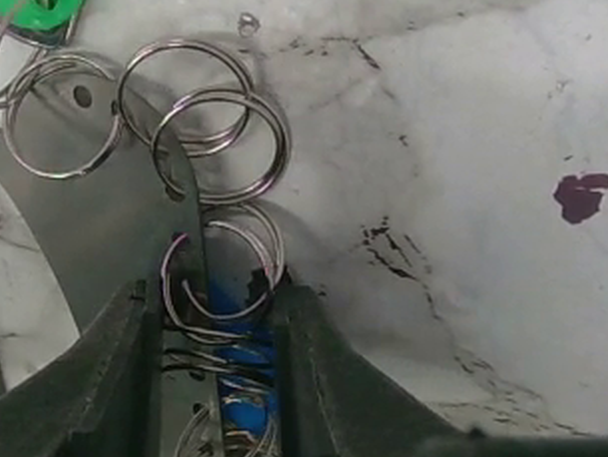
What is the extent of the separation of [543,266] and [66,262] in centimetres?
9.6

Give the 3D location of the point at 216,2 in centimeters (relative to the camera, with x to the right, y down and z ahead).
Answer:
(-1.5, -3.8, 12.9)

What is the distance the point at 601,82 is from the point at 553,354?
5.0cm

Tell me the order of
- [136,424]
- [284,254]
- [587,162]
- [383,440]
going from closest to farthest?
[383,440], [136,424], [587,162], [284,254]

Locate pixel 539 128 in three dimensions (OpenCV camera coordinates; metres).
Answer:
(0.037, -0.016, 0.124)

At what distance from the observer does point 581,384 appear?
14.3cm

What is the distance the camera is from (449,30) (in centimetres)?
12.0

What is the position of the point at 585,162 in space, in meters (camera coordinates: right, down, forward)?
(0.044, -0.010, 0.124)

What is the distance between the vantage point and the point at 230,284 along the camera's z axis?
15.6 centimetres

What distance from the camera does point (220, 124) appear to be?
0.140 m

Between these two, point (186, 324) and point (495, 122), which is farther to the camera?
point (186, 324)

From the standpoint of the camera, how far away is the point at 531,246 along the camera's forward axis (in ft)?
0.438

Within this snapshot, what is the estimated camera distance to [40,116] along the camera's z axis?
0.149 meters

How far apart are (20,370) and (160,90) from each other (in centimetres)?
8.9

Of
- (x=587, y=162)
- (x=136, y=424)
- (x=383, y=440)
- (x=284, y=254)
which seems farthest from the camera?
(x=284, y=254)

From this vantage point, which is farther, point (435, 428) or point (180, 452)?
point (180, 452)

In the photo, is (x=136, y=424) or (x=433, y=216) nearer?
(x=136, y=424)

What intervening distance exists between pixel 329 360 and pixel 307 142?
4.8cm

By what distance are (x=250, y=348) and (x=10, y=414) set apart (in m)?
0.077

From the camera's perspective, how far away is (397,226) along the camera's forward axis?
0.139 meters

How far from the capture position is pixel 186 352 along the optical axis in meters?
0.162

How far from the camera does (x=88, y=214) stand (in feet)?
0.515
